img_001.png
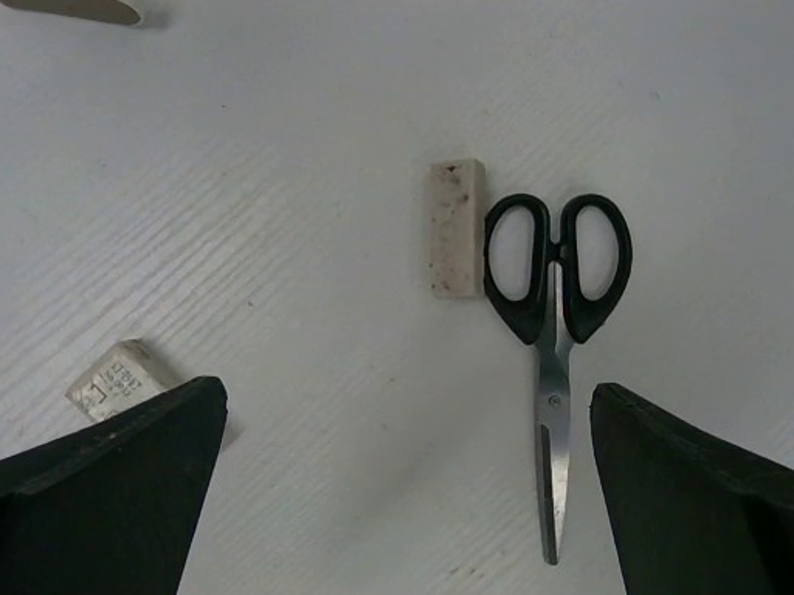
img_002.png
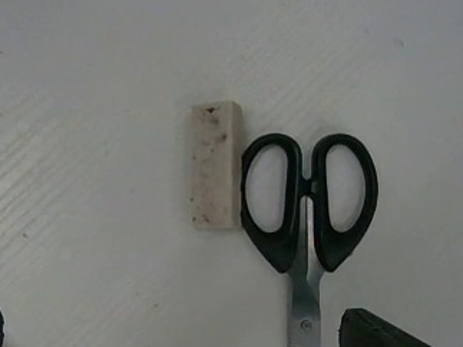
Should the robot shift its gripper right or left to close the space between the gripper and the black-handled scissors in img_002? right
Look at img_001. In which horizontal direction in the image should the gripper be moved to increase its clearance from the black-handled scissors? left
